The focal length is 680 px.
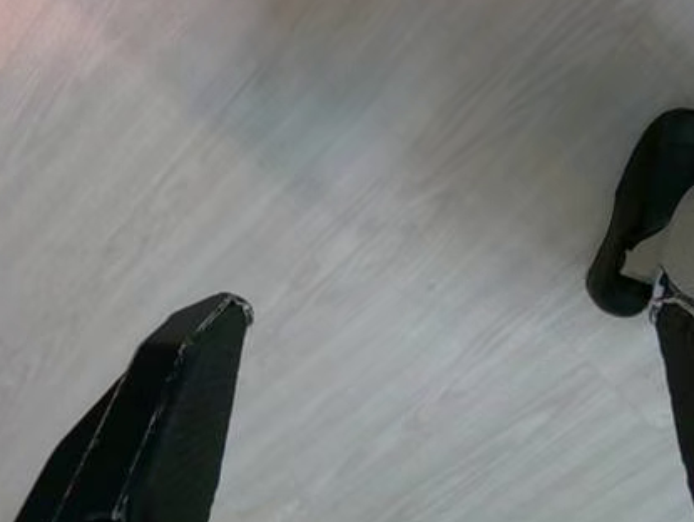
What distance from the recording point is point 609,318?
0.605m

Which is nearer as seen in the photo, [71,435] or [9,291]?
[71,435]

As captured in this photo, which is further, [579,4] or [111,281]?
[111,281]

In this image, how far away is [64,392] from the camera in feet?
2.536

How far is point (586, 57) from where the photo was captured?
56.1cm

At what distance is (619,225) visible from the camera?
0.577 metres

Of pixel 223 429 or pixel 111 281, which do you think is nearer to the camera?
pixel 223 429

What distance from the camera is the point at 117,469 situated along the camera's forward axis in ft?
0.240

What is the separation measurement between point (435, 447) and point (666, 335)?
60.0 cm

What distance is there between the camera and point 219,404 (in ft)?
0.320

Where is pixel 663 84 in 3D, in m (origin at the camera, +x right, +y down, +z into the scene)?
(0.265, -0.148, 0.549)

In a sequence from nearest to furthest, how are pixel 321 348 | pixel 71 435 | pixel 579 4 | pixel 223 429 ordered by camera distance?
pixel 71 435, pixel 223 429, pixel 579 4, pixel 321 348

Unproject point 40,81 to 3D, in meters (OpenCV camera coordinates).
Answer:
(-0.301, -0.178, 0.696)

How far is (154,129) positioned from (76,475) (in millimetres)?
640

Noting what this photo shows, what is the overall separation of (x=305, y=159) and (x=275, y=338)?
18.3 centimetres

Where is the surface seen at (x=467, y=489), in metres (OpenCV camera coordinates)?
(0.120, 0.228, 0.679)

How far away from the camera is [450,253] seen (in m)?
0.629

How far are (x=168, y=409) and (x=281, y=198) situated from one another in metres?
0.584

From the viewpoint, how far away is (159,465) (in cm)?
7.6

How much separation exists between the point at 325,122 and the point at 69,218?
0.290m

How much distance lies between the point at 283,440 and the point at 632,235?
1.327 feet

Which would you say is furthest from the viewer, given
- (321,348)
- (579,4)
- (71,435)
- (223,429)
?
(321,348)

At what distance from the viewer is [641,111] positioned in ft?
1.830
